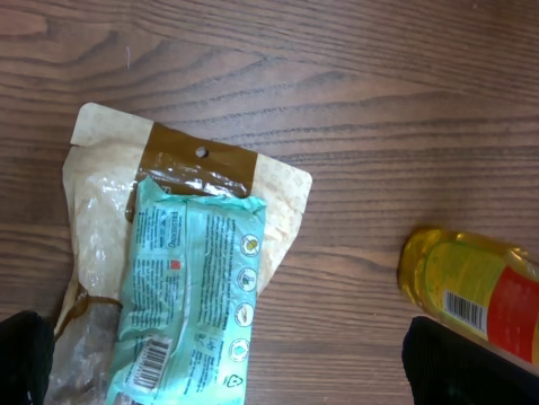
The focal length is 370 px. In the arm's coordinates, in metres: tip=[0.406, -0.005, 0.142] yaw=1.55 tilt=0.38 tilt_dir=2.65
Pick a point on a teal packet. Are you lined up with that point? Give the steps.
Teal packet: pixel (195, 243)
Going straight down, the gripper lands at: (186, 242)
Error right in the image ≈ 0.005 m
Error up in the image ≈ 0.000 m
Image right, in the arm's axes = (cos(yaw), sin(yaw)) = (cos(1.55), sin(1.55)) = (0.021, 1.000)
Image up, in the arm's axes = (-sin(yaw), cos(yaw)) = (-1.000, 0.021)
Move = error right × image right + error up × image up = 0.005 × (0.021, 1.000) + 0.000 × (-1.000, 0.021) = (0.000, 0.005) m
New position = tip + move = (0.406, -0.005) + (0.000, 0.005) = (0.406, 0.000) m
Distance to move = √(0.000² + 0.005²) = 0.005 m
Lined up (within 0.02 m)? 0.005 < 0.02, so yes
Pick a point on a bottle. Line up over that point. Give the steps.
Bottle: pixel (498, 297)
Going straight down, the gripper lands at: (186, 242)
Error right in the image ≈ 0.177 m
Error up in the image ≈ -0.031 m
Image right, in the arm's axes = (cos(yaw), sin(yaw)) = (cos(1.55), sin(1.55)) = (0.021, 1.000)
Image up, in the arm's axes = (-sin(yaw), cos(yaw)) = (-1.000, 0.021)
Move = error right × image right + error up × image up = 0.177 × (0.021, 1.000) + (-0.031) × (-1.000, 0.021) = (0.035, 0.176) m
New position = tip + move = (0.406, -0.005) + (0.035, 0.176) = (0.441, 0.171) m
Distance to move = √(0.035² + 0.176²) = 0.179 m
Lined up to begin with (within 0.02 m)? 0.179 ≥ 0.02, so no
